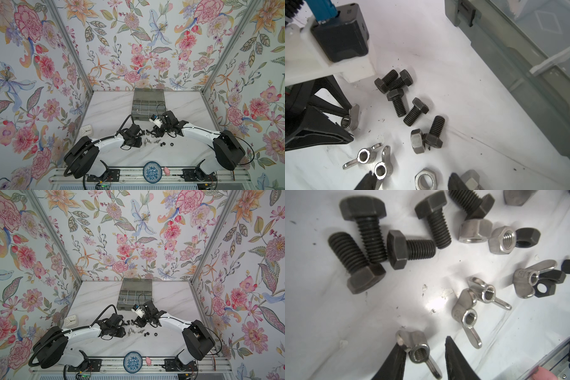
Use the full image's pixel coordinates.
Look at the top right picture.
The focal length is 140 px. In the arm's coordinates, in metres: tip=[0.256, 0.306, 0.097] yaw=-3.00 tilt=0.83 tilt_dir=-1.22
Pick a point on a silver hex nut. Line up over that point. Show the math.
Silver hex nut: at (425, 183)
Where the gripper would land: (423, 168)
Error right in the picture ≈ 0.000 m
Error up in the picture ≈ -0.016 m
Picture right, in the arm's axes = (cos(yaw), sin(yaw)) = (cos(-3.00), sin(-3.00)) = (-0.990, -0.141)
Picture up, in the arm's axes = (-sin(yaw), cos(yaw)) = (0.141, -0.990)
Move = error right × picture right + error up × picture up = 0.000 × (-0.990, -0.141) + (-0.016) × (0.141, -0.990) = (-0.002, 0.016) m
New position = tip + move = (0.256, 0.306) + (-0.002, 0.016) = (0.254, 0.322) m
Distance to move = √((-0.002)² + 0.016²) = 0.016 m
Lined up before the move (within 0.02 m)? 0.016 < 0.02, so yes
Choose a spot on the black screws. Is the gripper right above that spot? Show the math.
Black screws: at (398, 102)
Where the gripper would land: (423, 168)
Error right in the picture ≈ -0.030 m
Error up in the picture ≈ 0.076 m
Picture right, in the arm's axes = (cos(yaw), sin(yaw)) = (cos(-3.00), sin(-3.00)) = (-0.990, -0.141)
Picture up, in the arm's axes = (-sin(yaw), cos(yaw)) = (0.141, -0.990)
Move = error right × picture right + error up × picture up = -0.030 × (-0.990, -0.141) + 0.076 × (0.141, -0.990) = (0.040, -0.071) m
New position = tip + move = (0.256, 0.306) + (0.040, -0.071) = (0.296, 0.235) m
Distance to move = √(0.040² + (-0.071)²) = 0.081 m
Lined up (within 0.02 m)? 0.081 ≥ 0.02, so no
